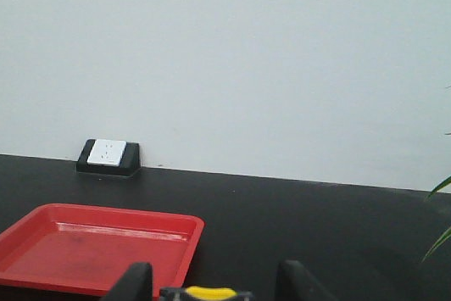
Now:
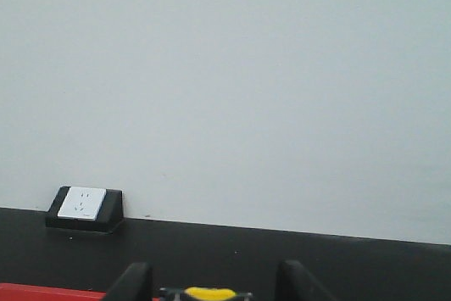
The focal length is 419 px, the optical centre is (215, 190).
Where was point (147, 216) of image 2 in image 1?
[160, 166]
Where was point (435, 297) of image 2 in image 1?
[388, 220]
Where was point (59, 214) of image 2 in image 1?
[89, 161]
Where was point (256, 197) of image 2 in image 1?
[252, 150]
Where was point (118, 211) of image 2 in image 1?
[136, 160]
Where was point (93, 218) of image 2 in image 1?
[117, 164]
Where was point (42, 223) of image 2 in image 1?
[73, 169]
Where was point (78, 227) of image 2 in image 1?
[104, 172]
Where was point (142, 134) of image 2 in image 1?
[158, 95]
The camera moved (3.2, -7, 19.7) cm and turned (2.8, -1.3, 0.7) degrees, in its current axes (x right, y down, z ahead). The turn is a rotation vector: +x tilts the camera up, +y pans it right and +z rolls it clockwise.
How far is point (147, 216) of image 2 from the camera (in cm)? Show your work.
Same point in image 1: (160, 166)
Lens distortion: small
With the camera's turn undone = (160, 166) rotated by (-2.8, 1.3, -0.7) degrees = (170, 187)
Disparity in y = 187 - 216 = -29 px
Pixels from centre = 187 - 190 = -3 px
Depth = (focal length * move down - pixels from centre * move ahead) / disparity = (419 * (-7) - (-3) * 19.7) / (-29) = (-2933 - (-59.1)) / (-29) = -2873.9 / (-29) = 99.1 cm
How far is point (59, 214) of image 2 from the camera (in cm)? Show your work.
Same point in image 1: (89, 161)
Lens distortion: small
With the camera's turn undone = (89, 161) rotated by (-2.8, 1.3, -0.7) degrees = (99, 183)
Disparity in x = 99 - 59 = 40 px
Pixels from centre = 99 - 215 = -116 px
Depth = (focal length * move right - pixels from centre * move ahead) / disparity = (419 * 3.2 - (-116) * 19.7) / 40 = (1340.8 - (-2285.2)) / 40 = 3626 / 40 = 90.7 cm
